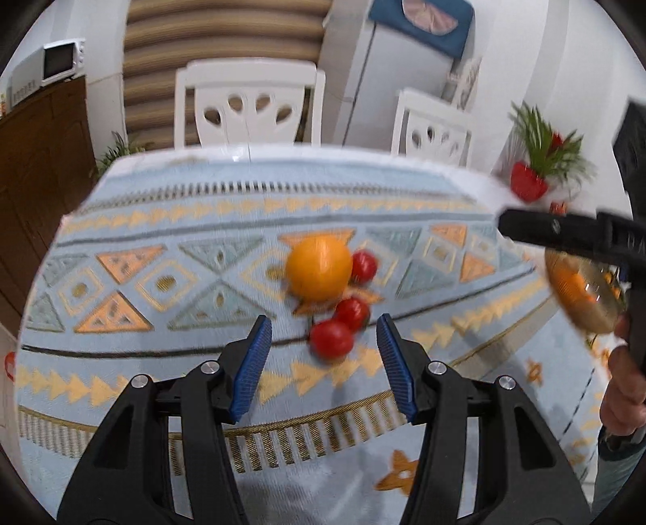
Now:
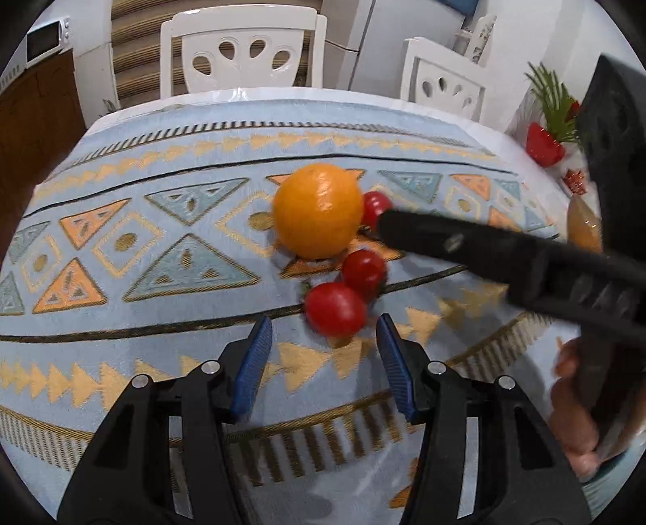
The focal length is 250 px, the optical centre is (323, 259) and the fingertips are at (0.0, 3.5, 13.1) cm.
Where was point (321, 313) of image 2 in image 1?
[321, 341]
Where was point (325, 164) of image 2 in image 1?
[324, 224]
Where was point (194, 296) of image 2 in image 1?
[227, 328]
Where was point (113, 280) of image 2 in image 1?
[157, 313]
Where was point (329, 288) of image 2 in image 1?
[327, 323]
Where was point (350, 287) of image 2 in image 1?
[342, 322]
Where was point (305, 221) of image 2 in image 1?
[309, 273]
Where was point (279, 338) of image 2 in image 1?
[290, 358]
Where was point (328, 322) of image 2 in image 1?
[326, 347]
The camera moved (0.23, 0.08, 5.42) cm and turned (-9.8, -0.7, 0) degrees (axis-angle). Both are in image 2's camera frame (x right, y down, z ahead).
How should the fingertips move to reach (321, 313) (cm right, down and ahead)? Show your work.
Match in image 1: (321, 341)
Lens distortion: too large to triangulate
Estimated depth ≈ 11.7 cm
Right of the camera = (x - centre x) · depth / focal length = (321 - 323) · 11.7 / 250 = -0.1 cm
Down from the camera = (y - centre y) · depth / focal length = (313 - 259) · 11.7 / 250 = 2.5 cm
Offset = (right, down, depth) - fingertips = (-0.1, 2.5, 11.7) - (0.0, 3.5, 13.1) = (-0.1, -1.0, -1.4) cm
Would the fingertips close on that exact spot? maybe
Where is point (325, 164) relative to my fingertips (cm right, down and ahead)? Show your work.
Match in image 1: (324, 224)
Lens distortion: too large to triangulate
Estimated depth ≈ 13.3 cm
Right of the camera ≈ 0.1 cm
Down from the camera ≈ -5.3 cm
Offset = (right, down, depth) - fingertips = (0.1, -5.3, 13.3) - (0.0, 3.5, 13.1) = (0.1, -8.8, 0.2) cm
Would the fingertips close on that exact spot? no
